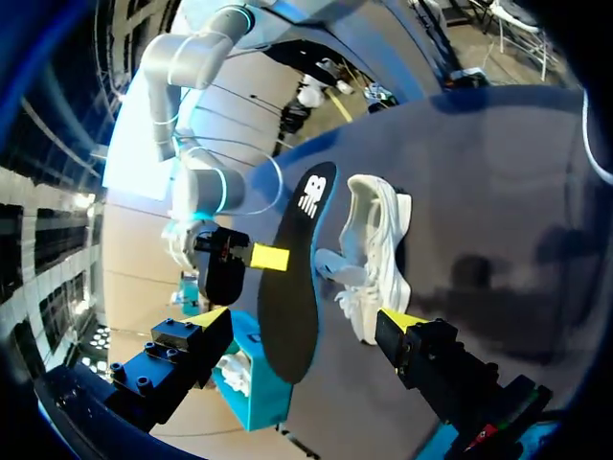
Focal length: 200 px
Q: In this picture, how far from the camera is the spot at pixel (253, 203)? Report lengths in metres.
A: Looks like 0.874 m.
Q: What's the length of the vector from the spot at pixel (155, 136) to the spot at pixel (326, 168)? Report lengths in metres.
A: Straight line: 0.559 m.
Q: Distance between the spot at pixel (298, 114) and the spot at pixel (310, 339) please
Report lengths in metres.
A: It comes to 2.449 m.
Q: Is the gap between the camera and the spot at pixel (298, 114) smaller than 0.93 m?
A: No.
Q: Give the depth of the spot at pixel (290, 265) relative to the camera. Report lengths in metres.
A: The spot at pixel (290, 265) sits about 0.205 m away.
Q: Depth ordering question: the spot at pixel (155, 136) in front of the spot at pixel (310, 339) relative to the camera?
A: No.
